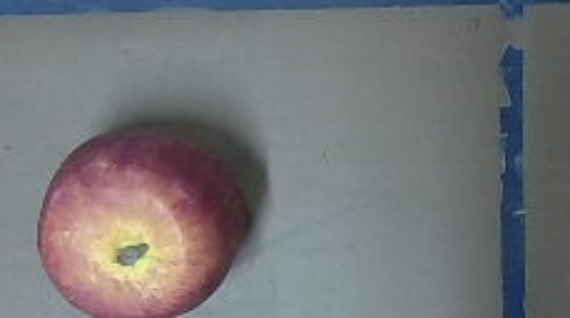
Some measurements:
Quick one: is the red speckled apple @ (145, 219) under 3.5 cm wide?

no

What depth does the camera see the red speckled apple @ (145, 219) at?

41.9 cm

